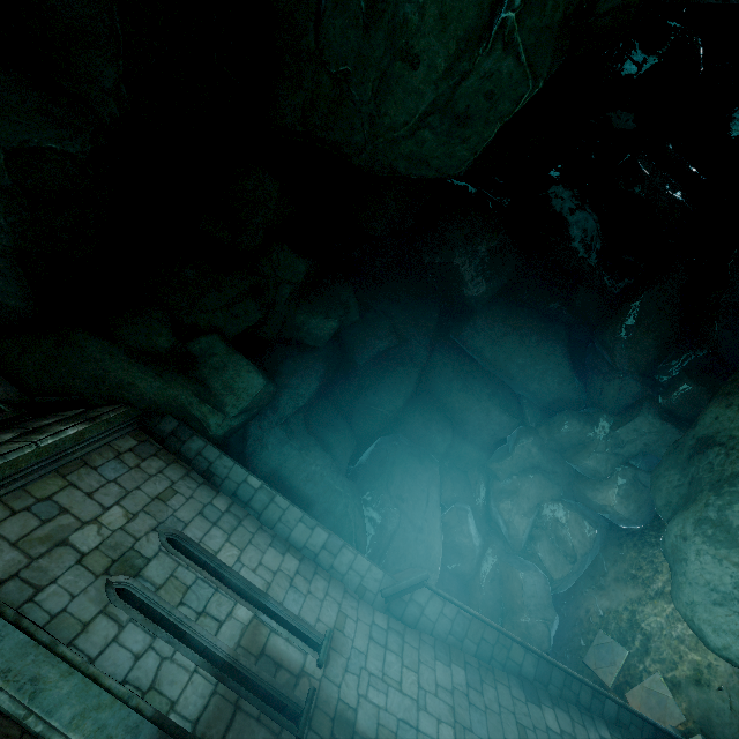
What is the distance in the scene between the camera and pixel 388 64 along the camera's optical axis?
5.47m

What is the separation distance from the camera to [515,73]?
5000mm

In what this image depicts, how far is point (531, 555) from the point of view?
1372cm

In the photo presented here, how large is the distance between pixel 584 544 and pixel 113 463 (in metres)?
14.8

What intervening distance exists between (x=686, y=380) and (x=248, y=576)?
1452 centimetres

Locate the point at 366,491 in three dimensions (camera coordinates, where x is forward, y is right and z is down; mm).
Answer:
(11617, -91, 3830)

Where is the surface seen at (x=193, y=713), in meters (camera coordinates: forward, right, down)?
(4.20, -2.00, 3.90)

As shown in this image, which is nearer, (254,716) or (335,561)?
(254,716)

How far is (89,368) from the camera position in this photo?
6766 mm

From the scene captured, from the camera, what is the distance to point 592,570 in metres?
13.2

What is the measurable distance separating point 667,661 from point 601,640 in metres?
1.99

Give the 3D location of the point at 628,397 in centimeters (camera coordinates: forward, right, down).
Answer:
(1341, 941, 103)

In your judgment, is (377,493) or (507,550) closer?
(377,493)

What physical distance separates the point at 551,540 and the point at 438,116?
14268mm

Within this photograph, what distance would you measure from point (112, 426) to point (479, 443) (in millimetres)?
12810

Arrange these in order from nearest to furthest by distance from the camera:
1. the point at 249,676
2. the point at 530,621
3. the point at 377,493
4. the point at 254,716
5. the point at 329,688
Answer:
the point at 254,716
the point at 249,676
the point at 329,688
the point at 377,493
the point at 530,621

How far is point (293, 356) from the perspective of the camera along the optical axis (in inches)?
389

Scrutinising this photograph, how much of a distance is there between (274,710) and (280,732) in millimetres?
237

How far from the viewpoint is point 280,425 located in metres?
8.71

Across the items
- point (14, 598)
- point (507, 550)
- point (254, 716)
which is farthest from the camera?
point (507, 550)

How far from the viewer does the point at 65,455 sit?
560 centimetres

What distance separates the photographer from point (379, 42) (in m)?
5.30

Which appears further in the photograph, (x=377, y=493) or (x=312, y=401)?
(x=377, y=493)
